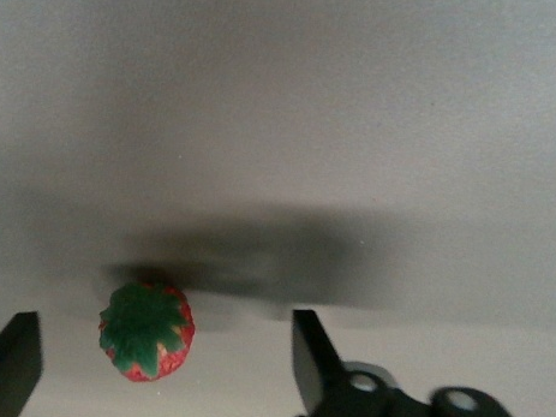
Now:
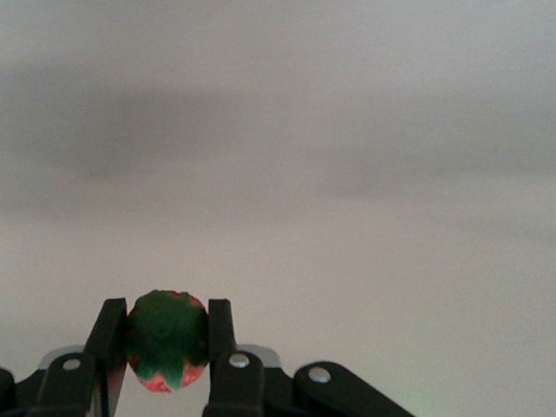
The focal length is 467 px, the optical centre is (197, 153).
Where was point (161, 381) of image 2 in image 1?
moved
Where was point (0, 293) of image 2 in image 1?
out of view
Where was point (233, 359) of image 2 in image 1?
on the gripper
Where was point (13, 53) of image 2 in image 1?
out of view
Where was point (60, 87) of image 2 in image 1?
out of view
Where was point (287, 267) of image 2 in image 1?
out of view
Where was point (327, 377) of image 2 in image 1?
on the gripper
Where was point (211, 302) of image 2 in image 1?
on the gripper
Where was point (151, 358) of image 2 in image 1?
moved
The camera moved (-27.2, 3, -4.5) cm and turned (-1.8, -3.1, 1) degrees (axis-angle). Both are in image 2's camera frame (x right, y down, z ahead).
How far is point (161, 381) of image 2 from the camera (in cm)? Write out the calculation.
In image 1: it moved, so can't triangulate
Estimated depth: about 14.2 cm
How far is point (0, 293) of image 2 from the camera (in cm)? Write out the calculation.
In image 1: out of view, so can't triangulate
Estimated depth: about 39.4 cm
